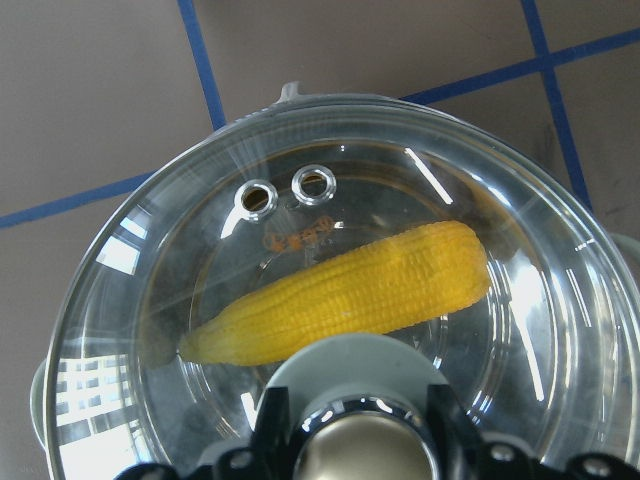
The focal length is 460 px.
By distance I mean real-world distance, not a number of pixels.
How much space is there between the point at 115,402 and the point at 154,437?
29mm

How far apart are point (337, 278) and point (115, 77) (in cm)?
23.0

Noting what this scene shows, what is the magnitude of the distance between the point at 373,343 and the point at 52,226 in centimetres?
28.3

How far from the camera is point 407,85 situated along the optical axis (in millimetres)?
333

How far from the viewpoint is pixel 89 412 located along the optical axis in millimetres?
201

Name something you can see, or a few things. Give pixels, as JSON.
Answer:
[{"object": "glass lid", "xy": [150, 300]}]

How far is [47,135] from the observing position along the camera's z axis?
0.337 m

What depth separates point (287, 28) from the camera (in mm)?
333

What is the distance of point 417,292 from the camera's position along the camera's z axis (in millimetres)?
240

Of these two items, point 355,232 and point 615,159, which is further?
point 615,159

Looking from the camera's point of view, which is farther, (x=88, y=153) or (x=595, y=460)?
(x=88, y=153)

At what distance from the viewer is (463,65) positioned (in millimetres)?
332

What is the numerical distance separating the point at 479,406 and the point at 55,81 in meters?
0.360

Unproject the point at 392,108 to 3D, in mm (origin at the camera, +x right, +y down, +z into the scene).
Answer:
(29, -57, 204)

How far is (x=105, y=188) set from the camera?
0.337m

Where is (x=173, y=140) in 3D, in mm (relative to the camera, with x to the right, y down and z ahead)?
(-111, -70, 336)

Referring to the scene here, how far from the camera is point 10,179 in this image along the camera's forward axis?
13.31 inches

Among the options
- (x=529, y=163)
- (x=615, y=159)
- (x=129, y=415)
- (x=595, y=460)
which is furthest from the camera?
(x=615, y=159)
